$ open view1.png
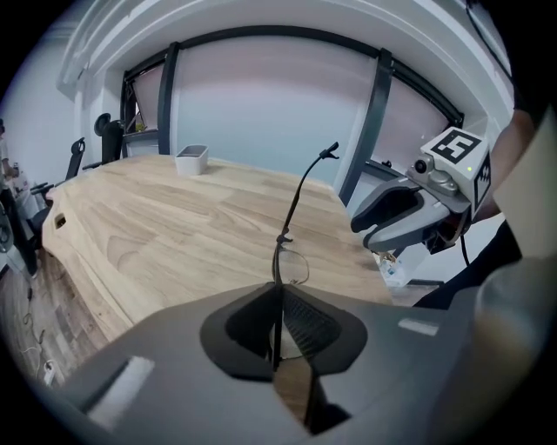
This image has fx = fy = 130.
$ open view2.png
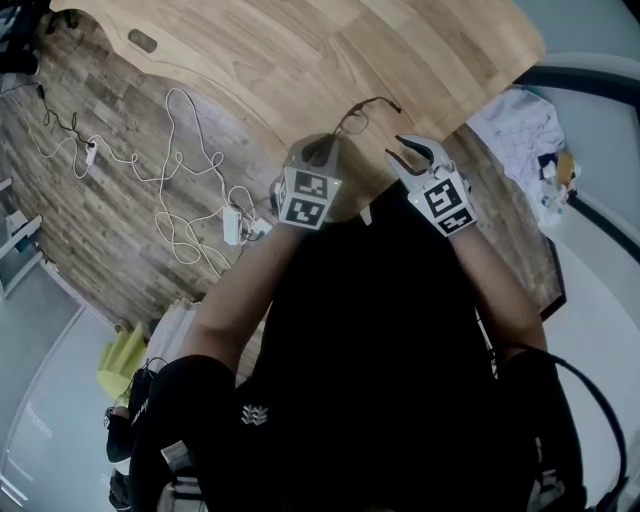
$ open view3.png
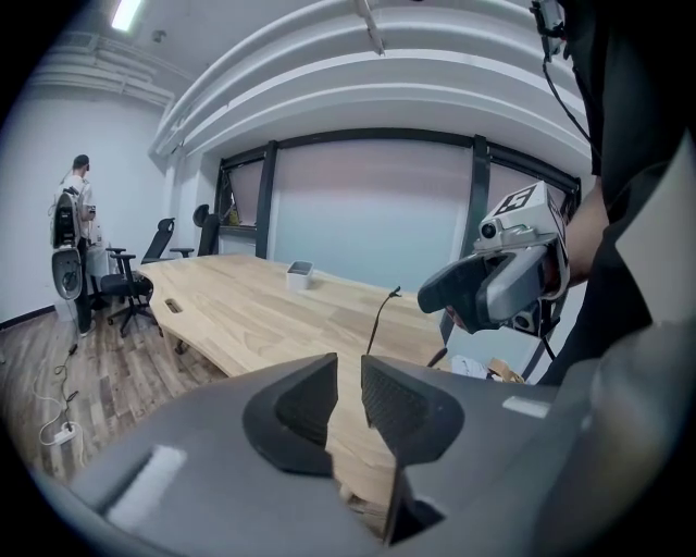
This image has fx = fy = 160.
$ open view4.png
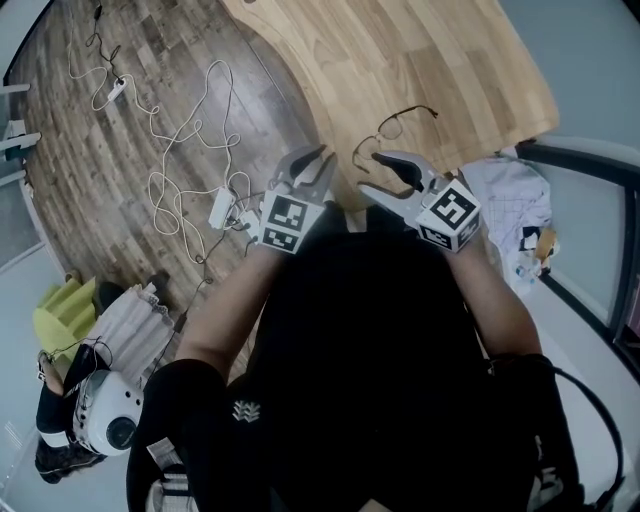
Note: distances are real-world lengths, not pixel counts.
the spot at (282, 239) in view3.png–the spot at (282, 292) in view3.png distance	111.2 cm
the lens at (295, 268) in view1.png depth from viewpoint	16.9 cm
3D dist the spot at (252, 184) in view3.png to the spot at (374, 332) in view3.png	211.8 cm
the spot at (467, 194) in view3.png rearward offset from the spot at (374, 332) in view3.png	48.1 cm
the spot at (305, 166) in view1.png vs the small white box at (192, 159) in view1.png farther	The spot at (305, 166) in view1.png
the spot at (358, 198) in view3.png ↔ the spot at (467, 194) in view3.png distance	78.8 cm
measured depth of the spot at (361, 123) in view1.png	72.2 cm
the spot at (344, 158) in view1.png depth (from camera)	88.0 cm
